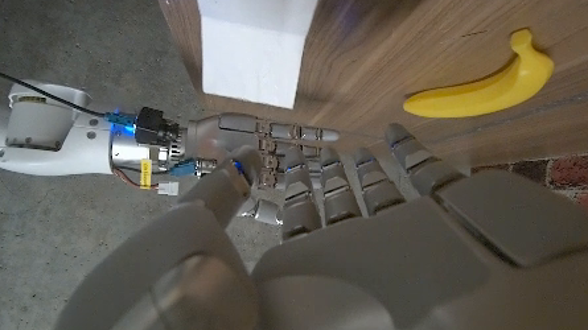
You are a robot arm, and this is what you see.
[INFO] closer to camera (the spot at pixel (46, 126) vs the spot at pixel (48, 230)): The spot at pixel (46, 126)
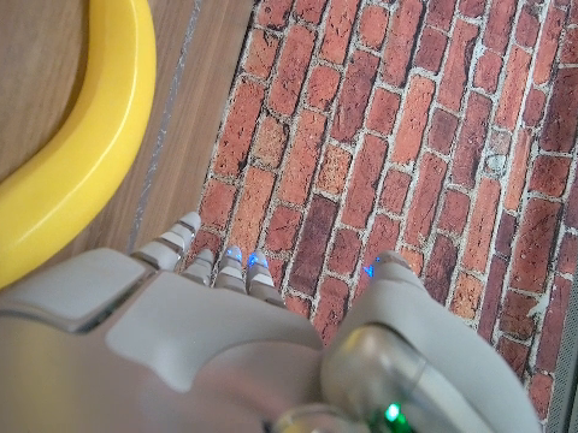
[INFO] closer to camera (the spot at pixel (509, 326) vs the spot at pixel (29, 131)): The spot at pixel (29, 131)
